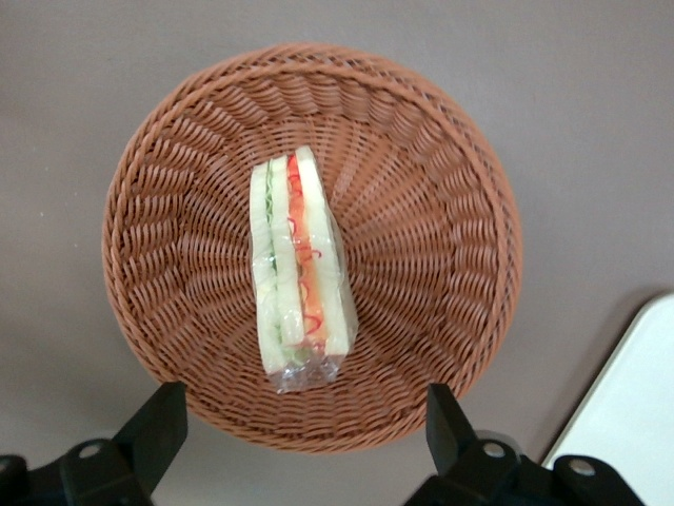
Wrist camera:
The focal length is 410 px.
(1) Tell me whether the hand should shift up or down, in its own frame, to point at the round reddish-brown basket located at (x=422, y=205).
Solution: up
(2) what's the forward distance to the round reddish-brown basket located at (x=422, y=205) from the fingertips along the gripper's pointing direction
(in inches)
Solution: approximately 6.2 inches
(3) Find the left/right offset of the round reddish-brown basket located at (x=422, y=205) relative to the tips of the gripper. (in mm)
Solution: right by 76 millimetres
